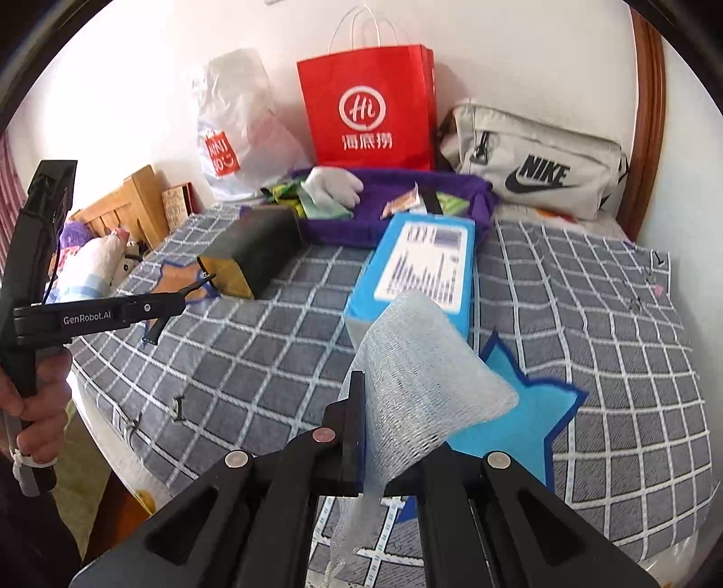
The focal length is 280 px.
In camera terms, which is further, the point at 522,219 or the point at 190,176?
the point at 190,176

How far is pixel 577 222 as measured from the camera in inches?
14.78

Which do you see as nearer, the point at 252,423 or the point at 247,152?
the point at 252,423

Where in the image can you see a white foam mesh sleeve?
(419, 362)

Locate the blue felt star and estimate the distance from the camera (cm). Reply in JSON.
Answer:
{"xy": [506, 425], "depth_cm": 17.4}

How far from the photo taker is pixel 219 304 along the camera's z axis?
0.308 meters

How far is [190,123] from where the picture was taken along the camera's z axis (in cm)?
58.8

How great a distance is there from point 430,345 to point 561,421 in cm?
15.0

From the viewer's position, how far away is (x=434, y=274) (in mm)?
217

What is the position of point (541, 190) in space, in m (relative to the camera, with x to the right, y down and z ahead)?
(0.296, -0.199, 0.377)

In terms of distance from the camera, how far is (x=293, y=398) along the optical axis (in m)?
0.215

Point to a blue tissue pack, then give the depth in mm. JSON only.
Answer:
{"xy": [419, 267], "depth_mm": 226}

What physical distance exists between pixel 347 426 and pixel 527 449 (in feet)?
0.505

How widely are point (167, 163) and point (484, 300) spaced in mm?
1069

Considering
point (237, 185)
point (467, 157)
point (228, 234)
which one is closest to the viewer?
point (228, 234)

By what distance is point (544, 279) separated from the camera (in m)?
0.273

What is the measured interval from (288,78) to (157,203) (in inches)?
26.96

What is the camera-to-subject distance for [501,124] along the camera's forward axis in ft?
1.147

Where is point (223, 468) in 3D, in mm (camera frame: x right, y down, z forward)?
(-40, 44, 61)

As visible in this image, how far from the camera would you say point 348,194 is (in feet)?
1.367
